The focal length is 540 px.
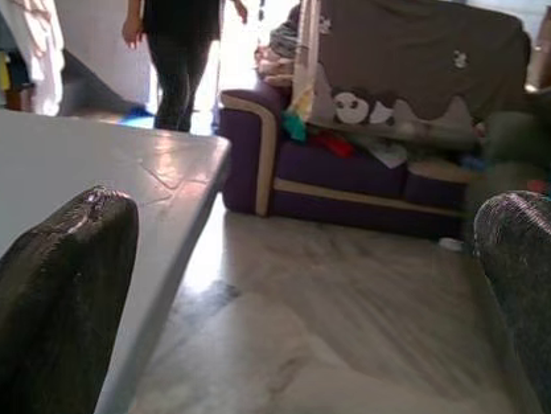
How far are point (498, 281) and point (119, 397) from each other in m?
0.24

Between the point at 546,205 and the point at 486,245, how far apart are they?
15mm

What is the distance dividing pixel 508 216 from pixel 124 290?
7.0 centimetres

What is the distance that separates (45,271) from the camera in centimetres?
6.8

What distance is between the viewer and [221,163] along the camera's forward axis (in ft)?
2.00

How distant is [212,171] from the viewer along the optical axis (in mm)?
576

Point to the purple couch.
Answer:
[367, 160]

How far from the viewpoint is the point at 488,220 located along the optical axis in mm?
103

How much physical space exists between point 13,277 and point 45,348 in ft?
0.03

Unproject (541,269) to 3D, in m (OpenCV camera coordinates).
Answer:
(0.040, 0.009, 0.082)

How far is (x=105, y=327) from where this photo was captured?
0.09 meters

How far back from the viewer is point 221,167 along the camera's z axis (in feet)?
1.98

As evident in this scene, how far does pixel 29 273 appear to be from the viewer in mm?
68

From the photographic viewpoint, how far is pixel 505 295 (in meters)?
0.10

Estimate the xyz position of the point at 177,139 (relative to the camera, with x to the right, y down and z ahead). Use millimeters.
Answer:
(-122, -85, 662)
